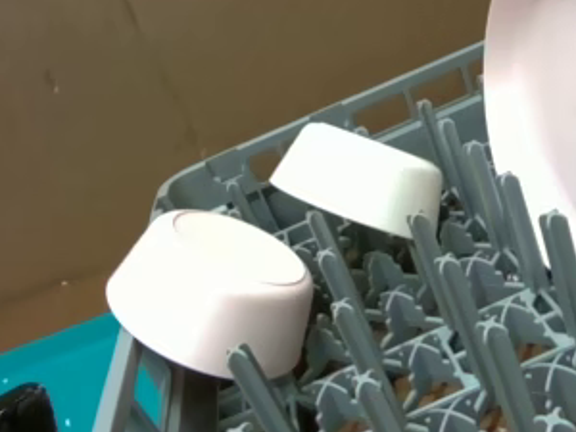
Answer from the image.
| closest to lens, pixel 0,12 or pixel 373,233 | pixel 373,233 |
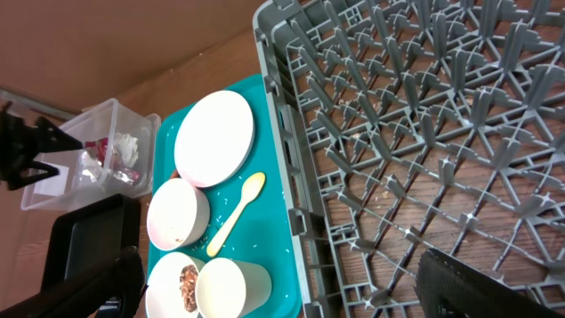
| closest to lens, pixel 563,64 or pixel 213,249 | pixel 563,64 |
